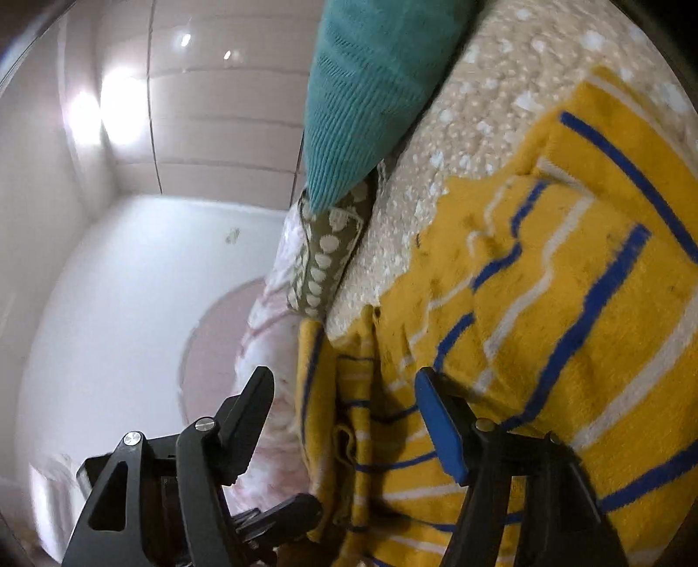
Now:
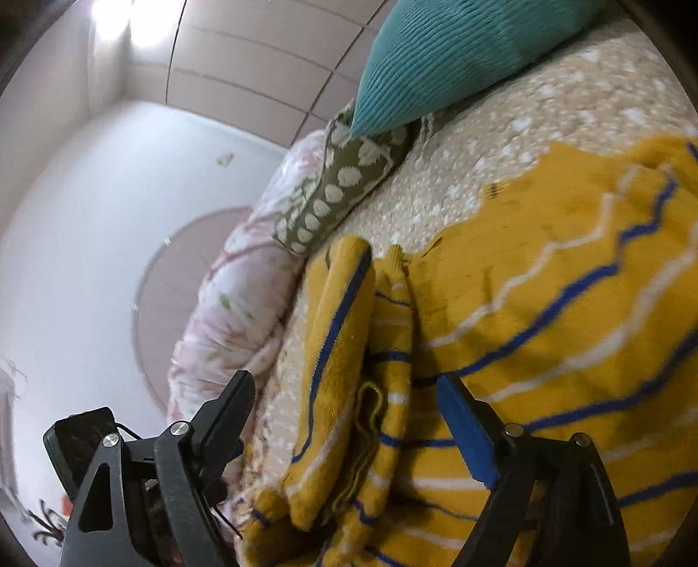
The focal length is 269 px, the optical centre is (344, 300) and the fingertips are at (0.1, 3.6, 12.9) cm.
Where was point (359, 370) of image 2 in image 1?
[332, 418]
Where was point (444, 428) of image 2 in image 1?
[406, 450]
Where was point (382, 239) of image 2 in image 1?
[369, 294]
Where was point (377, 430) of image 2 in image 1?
[353, 461]
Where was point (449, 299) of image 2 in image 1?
[391, 353]
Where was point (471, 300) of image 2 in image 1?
[398, 354]
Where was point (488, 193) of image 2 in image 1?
[415, 244]
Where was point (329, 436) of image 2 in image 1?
[318, 469]
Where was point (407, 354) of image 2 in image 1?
[366, 401]
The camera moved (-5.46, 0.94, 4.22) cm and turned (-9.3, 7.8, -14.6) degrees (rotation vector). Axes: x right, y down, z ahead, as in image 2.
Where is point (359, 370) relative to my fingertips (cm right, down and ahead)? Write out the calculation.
Match in image 1: (332, 418)
Lens distortion: small
Corrected for the turn = (332, 418) rotated by (9.3, -7.8, 14.6) degrees = (274, 360)
Shift in x = 274 - 359 = -85 px
Pixels from centre = 274 - 344 = -70 px
Depth = (focal length · move right - pixels from centre · move ahead) / shift = (269 · (-5.46) - (-70) · 4.22) / (-85) = (-1468.74 - (-295.4)) / (-85) = -1173.34 / (-85) = 13.8 cm
Right of the camera = (x - centre x) · depth / focal length = (359 - 344) · 13.8 / 269 = 0.8 cm
Down from the camera = (y - centre y) · depth / focal length = (370 - 300) · 13.8 / 269 = 3.6 cm
From the fingertips = (right, down, depth) - fingertips = (0.8, 3.6, 13.8) - (0.1, 3.6, 12.9) = (0.7, 0.0, 0.9) cm
Between the fingers? maybe
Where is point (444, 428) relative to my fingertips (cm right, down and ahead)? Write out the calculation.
Match in image 1: (406, 450)
Lens distortion: too large to triangulate
Depth by eye ≈ 11.1 cm
Right of the camera ≈ 4.7 cm
Down from the camera ≈ 6.1 cm
From the fingertips = (right, down, depth) - fingertips = (4.7, 6.1, 11.1) - (0.1, 3.6, 12.9) = (4.6, 2.5, -1.8) cm
Between the fingers? no
